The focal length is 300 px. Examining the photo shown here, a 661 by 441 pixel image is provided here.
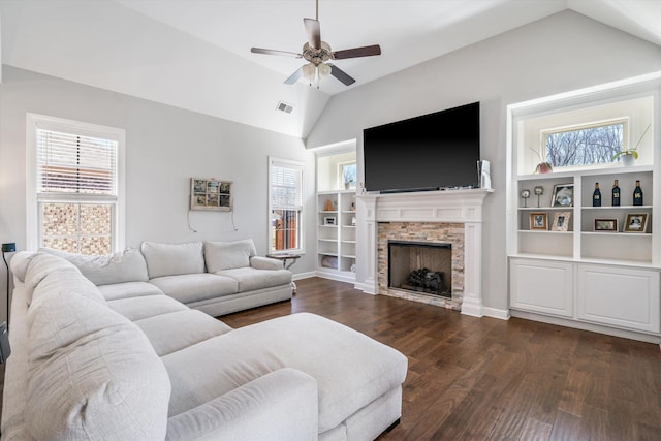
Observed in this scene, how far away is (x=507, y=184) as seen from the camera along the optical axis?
3768 mm

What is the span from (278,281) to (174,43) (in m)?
3.34

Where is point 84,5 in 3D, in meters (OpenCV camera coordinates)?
(-2.47, -2.16, 3.04)

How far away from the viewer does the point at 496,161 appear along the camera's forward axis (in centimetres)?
382

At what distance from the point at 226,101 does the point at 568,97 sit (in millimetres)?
4594

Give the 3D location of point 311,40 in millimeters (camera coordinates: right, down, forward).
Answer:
(-165, -1555, 2621)

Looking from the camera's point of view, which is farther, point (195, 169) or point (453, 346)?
point (195, 169)

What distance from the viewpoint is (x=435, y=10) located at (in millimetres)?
3402

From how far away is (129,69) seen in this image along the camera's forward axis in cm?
374

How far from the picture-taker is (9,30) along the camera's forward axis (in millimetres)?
2994

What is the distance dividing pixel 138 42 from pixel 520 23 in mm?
4487

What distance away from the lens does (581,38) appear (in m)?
3.26

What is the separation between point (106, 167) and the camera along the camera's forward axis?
3.89 metres

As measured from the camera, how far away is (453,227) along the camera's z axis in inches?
166

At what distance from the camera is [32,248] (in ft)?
11.1

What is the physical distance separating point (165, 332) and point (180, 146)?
3.28 meters

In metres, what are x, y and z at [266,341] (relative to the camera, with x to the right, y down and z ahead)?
(-0.37, 0.70, 1.76)

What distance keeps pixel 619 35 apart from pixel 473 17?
1428 mm

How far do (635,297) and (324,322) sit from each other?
326 cm

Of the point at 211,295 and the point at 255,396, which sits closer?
the point at 255,396

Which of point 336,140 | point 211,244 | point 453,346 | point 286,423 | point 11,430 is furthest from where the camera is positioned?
point 336,140

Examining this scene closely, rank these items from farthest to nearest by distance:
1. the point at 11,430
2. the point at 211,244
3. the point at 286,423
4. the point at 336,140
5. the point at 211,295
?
the point at 336,140 > the point at 211,244 > the point at 211,295 > the point at 286,423 > the point at 11,430
